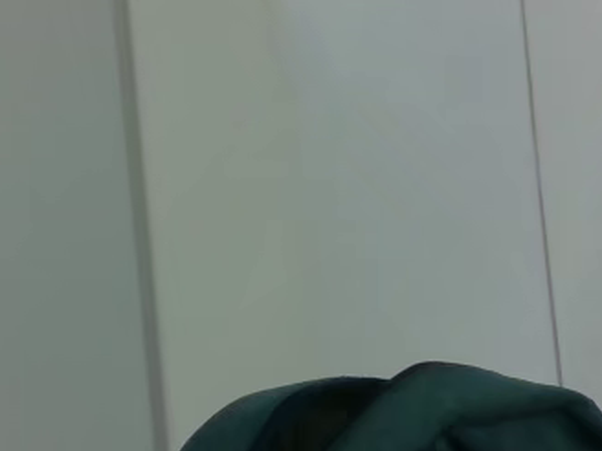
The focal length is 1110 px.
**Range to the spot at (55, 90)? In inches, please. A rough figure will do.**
59

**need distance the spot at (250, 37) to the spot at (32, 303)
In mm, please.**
496

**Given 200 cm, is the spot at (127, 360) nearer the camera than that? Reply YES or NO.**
YES

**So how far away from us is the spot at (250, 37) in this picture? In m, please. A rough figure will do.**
1.19

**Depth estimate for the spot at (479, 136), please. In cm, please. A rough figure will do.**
85

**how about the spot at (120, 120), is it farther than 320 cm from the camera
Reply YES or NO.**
NO

